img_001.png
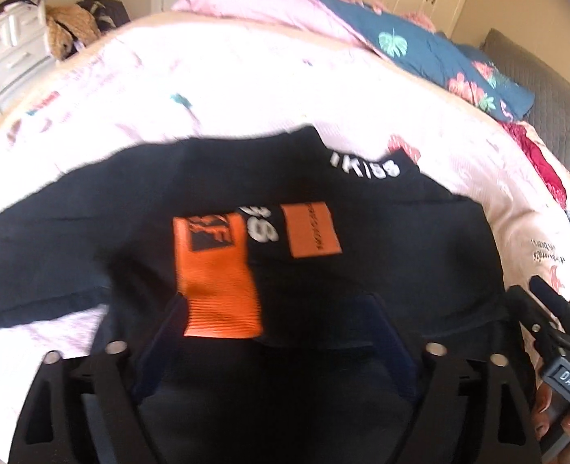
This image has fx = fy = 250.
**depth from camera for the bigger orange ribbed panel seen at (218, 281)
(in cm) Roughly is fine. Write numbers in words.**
Fifteen centimetres.

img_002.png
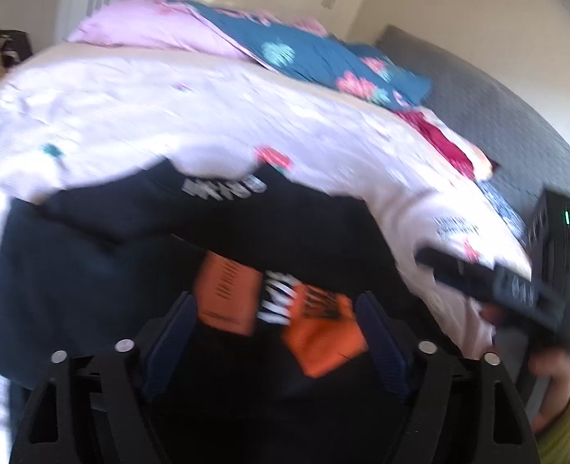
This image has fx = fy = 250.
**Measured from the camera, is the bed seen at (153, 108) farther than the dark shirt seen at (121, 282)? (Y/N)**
Y.

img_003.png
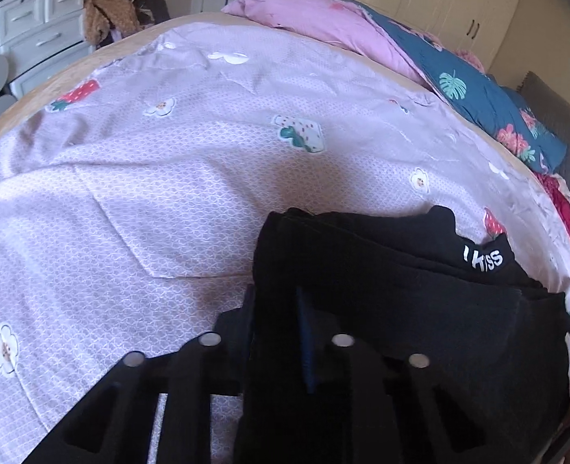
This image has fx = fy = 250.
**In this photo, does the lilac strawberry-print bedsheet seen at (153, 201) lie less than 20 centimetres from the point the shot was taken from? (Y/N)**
Y.

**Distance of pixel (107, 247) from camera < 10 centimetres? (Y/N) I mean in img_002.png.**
N.

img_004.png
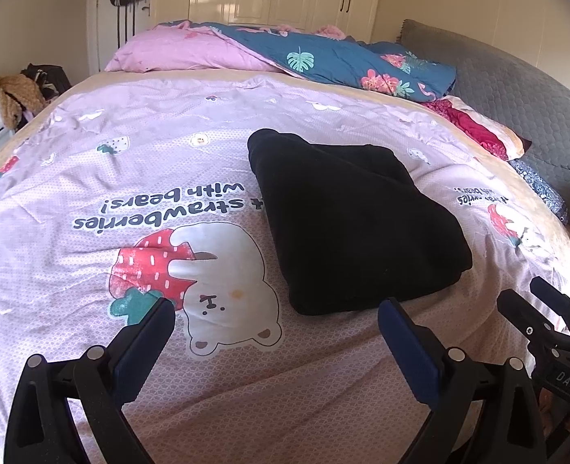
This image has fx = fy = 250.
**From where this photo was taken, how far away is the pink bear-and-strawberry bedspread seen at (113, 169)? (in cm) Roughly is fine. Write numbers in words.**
Twenty-eight centimetres.

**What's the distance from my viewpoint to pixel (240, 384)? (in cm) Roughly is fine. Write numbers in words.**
Fourteen centimetres.

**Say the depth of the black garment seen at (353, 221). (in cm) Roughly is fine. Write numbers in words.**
Twenty-one centimetres.

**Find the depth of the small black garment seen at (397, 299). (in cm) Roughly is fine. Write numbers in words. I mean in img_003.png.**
Fourteen centimetres.

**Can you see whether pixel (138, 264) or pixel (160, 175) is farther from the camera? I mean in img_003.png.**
Pixel (160, 175).

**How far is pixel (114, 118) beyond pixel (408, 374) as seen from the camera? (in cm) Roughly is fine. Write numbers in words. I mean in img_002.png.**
Twenty-two centimetres.

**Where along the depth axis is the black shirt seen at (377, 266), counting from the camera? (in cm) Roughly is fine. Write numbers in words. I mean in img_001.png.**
Nineteen centimetres.

